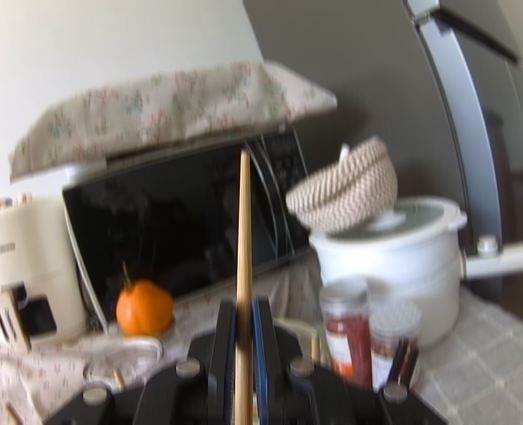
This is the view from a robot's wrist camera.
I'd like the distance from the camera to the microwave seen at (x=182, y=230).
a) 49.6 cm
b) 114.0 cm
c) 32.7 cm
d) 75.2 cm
a
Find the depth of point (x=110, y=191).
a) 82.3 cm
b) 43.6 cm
b
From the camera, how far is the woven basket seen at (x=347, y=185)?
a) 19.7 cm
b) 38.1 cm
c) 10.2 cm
b
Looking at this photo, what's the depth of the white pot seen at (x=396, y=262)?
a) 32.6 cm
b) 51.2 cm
a
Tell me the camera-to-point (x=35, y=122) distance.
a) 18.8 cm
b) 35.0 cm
b
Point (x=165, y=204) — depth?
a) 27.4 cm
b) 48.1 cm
b
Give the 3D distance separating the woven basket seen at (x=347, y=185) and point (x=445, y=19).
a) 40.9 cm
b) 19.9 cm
a
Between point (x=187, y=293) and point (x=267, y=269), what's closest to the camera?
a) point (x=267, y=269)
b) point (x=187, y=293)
b
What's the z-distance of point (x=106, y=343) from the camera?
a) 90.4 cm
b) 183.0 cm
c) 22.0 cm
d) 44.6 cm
d
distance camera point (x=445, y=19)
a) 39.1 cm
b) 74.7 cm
a
